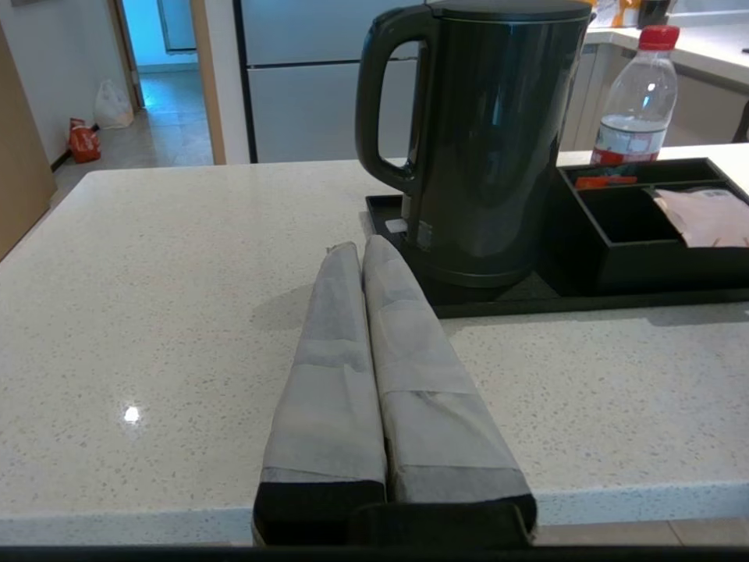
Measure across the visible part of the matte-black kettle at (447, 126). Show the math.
True size: about 18.2 cm
Opposite edges: (356, 106), (557, 151)
Size in pixels = sqrt((557 - 356)^2 + (151 - 106)^2) = 206 px
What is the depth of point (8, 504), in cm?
32.9
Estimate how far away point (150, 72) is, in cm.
557.8
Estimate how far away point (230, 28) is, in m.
1.83
